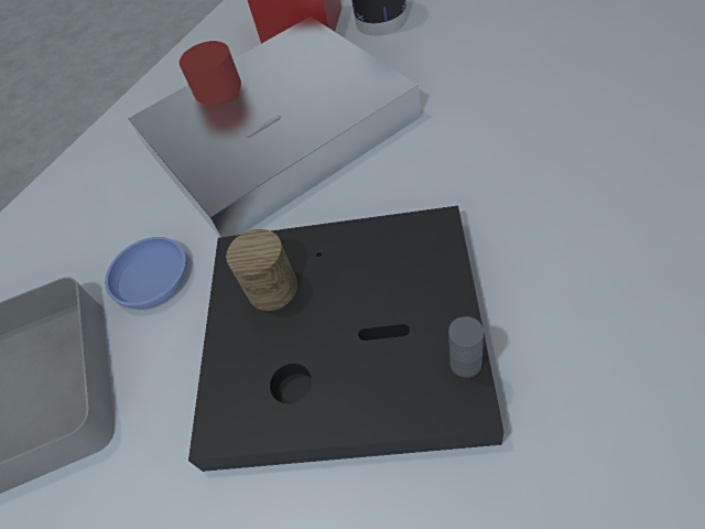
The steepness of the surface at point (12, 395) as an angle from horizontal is 0 degrees.
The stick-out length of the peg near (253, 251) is 0.05 meters.
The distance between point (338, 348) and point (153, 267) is 0.19 meters.
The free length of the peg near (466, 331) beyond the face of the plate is 0.04 meters.
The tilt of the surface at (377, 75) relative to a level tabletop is 0 degrees.
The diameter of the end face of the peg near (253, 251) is 0.04 meters.
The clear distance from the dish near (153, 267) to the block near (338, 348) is 0.03 meters.
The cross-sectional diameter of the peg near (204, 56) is 0.05 meters.
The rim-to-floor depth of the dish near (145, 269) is 0.01 meters.
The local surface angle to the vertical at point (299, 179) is 0 degrees.
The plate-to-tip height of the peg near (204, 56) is 0.04 meters.
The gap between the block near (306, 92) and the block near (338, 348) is 0.01 meters.
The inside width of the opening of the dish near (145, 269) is 0.06 meters.
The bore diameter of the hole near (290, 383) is 0.03 meters.
